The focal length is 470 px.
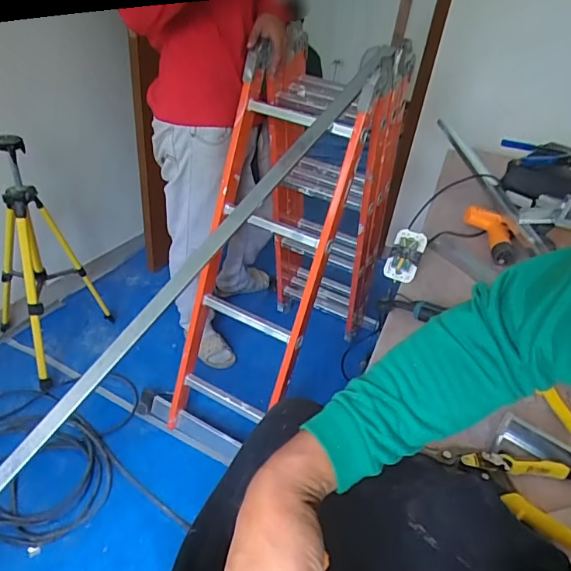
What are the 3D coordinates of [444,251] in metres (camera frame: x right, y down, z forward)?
(0.373, -0.079, 1.104)

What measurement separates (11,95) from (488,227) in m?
1.392

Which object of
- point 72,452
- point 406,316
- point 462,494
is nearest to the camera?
point 462,494

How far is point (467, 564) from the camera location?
41.9 centimetres

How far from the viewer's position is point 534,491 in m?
0.627

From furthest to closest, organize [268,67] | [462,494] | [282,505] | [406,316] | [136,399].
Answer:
1. [136,399]
2. [268,67]
3. [406,316]
4. [462,494]
5. [282,505]

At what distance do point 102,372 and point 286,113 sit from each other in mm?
689

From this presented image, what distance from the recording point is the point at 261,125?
120.5 cm

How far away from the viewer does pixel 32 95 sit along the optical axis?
1.383 meters

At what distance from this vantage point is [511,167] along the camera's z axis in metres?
1.197

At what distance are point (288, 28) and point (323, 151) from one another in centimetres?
30.7

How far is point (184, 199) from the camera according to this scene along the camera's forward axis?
1244 millimetres

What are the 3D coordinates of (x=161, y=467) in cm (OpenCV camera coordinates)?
(-35.6, 52.3, 135.0)

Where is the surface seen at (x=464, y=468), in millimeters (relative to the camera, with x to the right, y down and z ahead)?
(241, 247, 632)

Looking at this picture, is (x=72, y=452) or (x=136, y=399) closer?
(x=72, y=452)

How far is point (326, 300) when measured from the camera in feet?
5.909

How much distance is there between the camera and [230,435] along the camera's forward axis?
55.14 inches

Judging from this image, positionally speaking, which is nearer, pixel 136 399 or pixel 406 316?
pixel 406 316

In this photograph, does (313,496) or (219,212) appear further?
(219,212)

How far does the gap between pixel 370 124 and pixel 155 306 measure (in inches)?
23.45

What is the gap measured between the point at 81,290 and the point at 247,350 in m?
0.656

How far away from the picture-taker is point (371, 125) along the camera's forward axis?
3.330 feet

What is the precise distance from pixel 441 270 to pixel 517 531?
2.144 feet
